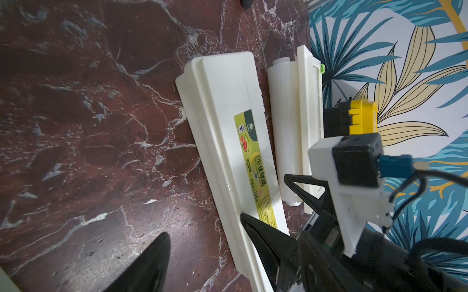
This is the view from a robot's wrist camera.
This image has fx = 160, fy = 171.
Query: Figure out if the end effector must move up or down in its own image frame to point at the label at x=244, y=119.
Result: up
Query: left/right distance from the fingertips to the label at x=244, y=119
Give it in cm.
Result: right: 1.4
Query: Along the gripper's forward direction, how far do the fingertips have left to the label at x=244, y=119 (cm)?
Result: 12.9
